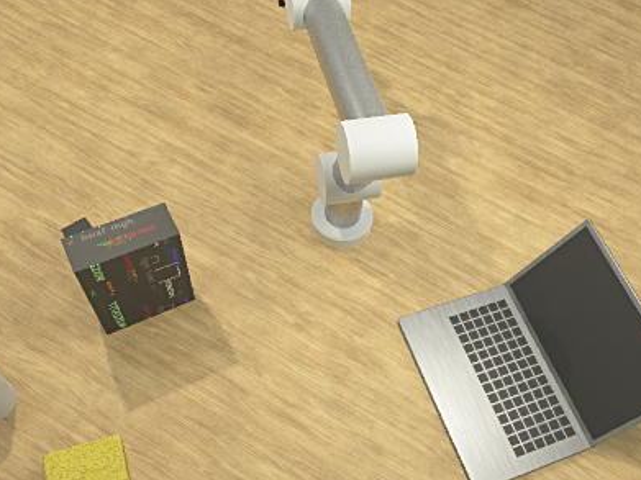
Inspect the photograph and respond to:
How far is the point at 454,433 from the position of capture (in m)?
1.12

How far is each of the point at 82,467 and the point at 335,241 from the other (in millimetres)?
559

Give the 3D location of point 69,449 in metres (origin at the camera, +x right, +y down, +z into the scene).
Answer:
(-0.377, 0.316, 1.063)

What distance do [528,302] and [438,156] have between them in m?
0.36

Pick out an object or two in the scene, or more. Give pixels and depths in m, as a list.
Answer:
- sponge (86, 469): 1.048 m
- box (131, 267): 1.066 m

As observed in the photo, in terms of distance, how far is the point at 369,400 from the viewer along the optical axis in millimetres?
1155

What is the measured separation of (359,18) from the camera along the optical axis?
1.62 metres

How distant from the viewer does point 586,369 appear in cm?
113.5

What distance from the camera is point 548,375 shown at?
3.874 feet

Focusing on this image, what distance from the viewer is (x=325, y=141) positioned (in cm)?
143.3

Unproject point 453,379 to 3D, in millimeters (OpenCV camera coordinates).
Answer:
(223, 233, 1169)

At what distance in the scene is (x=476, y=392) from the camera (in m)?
1.16

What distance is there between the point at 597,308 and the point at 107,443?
2.618ft

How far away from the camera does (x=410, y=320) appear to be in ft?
4.01
